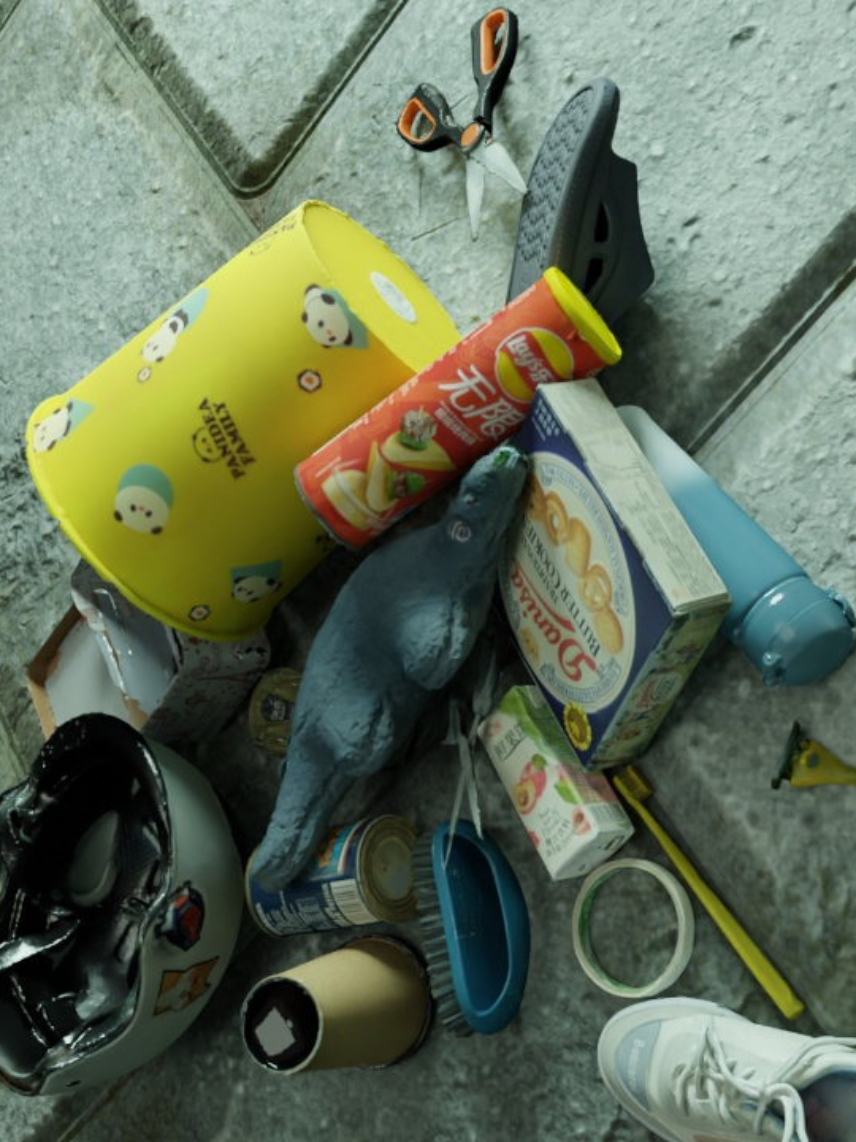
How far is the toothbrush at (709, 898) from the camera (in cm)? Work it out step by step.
Edge pixels: (618, 769), (801, 1016)
Real size across the view ≈ 19.0 cm
Size in pixels = √((801 − 618)² + (1016 − 769)²) = 307 px
Focal length ≈ 1450 px
Distance from the camera = focal length × real size / size in pixels = 1450 × 19.0 / 307 = 89.7 cm
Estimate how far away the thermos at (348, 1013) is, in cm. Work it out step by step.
Edge pixels: (242, 1006), (432, 1004)
Real size across the view ≈ 12.8 cm
Size in pixels = √((432 − 242)² + (1006 − 1004)²) = 190 px
Distance from the camera = focal length × real size / size in pixels = 1450 × 12.8 / 190 = 97.7 cm
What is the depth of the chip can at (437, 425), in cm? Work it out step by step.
Edge pixels: (319, 522), (594, 307)
Real size across the view ≈ 22.2 cm
Size in pixels = √((594 − 319)² + (522 − 307)²) = 349 px
Distance from the camera = focal length × real size / size in pixels = 1450 × 22.2 / 349 = 92.2 cm
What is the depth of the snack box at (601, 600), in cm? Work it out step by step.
Edge pixels: (562, 383), (601, 770)
Real size across the view ≈ 24.4 cm
Size in pixels = √((601 − 562)² + (770 − 383)²) = 389 px
Distance from the camera = focal length × real size / size in pixels = 1450 × 24.4 / 389 = 91.0 cm
